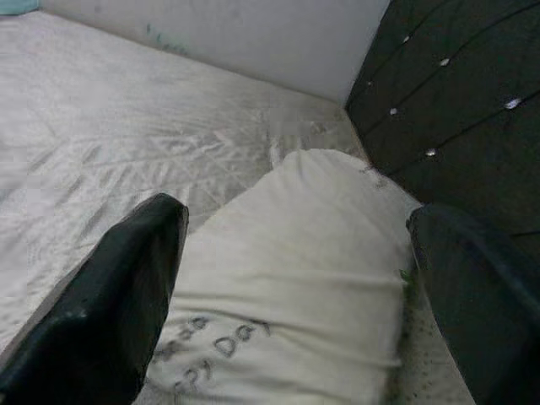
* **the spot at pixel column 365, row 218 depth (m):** 0.55
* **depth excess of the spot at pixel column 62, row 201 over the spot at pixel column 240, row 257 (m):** 0.17
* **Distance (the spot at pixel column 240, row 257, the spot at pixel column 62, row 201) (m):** 0.38
